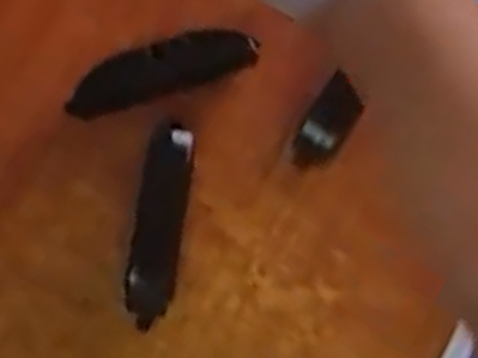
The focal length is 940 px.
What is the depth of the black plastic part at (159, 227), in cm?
38.2
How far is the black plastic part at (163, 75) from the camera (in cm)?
39.4
